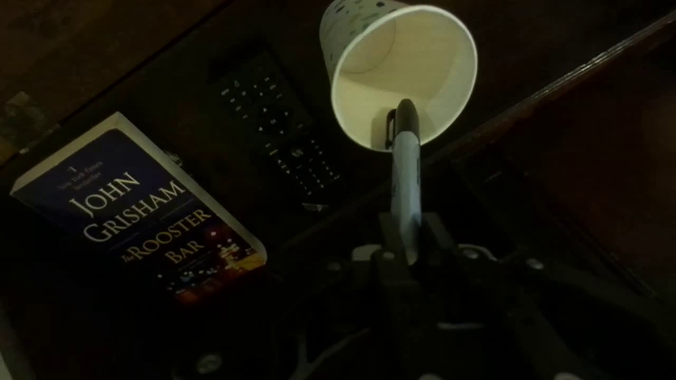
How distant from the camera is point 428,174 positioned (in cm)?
40.5

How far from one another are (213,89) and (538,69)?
0.980 ft

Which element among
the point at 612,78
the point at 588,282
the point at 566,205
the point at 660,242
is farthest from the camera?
the point at 612,78

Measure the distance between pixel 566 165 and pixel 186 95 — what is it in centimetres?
32.6

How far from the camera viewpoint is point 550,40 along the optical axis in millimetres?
354

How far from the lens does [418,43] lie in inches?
10.25

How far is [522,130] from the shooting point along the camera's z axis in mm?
390

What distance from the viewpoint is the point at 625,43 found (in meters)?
0.372

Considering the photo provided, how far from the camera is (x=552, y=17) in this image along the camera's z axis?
34.1cm

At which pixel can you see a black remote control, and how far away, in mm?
(280, 137), 325 mm

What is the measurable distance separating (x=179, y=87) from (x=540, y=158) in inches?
12.56

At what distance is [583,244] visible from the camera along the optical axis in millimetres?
289

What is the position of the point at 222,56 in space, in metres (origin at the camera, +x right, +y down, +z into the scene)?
(-0.090, -0.105, 0.298)

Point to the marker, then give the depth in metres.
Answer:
(405, 179), 0.165 metres

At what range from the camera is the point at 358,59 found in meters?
0.294

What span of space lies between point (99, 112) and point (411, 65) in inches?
9.52

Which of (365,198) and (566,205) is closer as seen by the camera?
(566,205)

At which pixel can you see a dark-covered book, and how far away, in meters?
(142,211), 0.335 meters

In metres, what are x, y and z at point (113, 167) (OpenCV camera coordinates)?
(-0.177, -0.020, 0.304)
